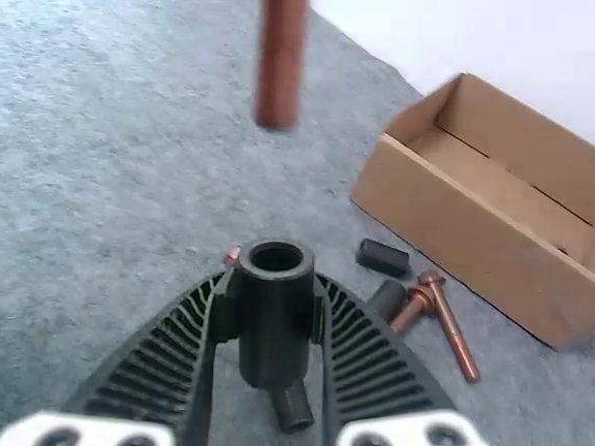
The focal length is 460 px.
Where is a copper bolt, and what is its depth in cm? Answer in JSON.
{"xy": [430, 280], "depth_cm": 32.6}
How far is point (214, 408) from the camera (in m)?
0.240
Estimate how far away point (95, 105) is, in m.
0.367
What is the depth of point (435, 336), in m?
0.311
